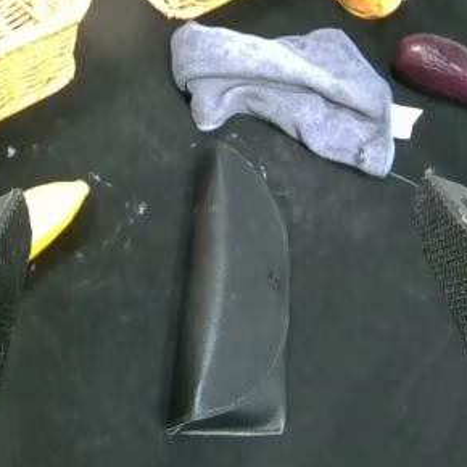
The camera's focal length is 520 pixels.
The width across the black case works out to 6 centimetres.
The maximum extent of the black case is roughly 17 centimetres.
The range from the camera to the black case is 29 centimetres.
